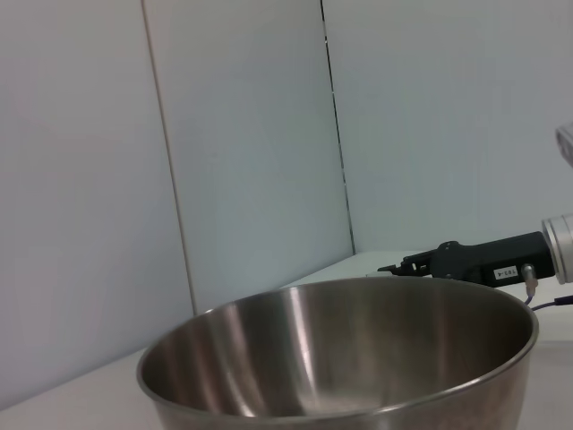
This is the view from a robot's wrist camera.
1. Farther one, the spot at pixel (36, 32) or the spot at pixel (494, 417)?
That would be the spot at pixel (36, 32).
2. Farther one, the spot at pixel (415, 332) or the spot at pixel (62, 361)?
That would be the spot at pixel (62, 361).
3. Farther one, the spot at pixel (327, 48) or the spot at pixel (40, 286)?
That would be the spot at pixel (327, 48).
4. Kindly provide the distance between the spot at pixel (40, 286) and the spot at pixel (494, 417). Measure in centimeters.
Straight line: 45.1 cm.
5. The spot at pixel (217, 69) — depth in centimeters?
It's about 73.1 cm away.
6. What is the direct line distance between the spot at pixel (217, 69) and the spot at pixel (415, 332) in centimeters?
Around 47.9 cm, point to point.
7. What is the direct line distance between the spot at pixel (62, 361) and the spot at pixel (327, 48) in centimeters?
Roughly 65.2 cm.
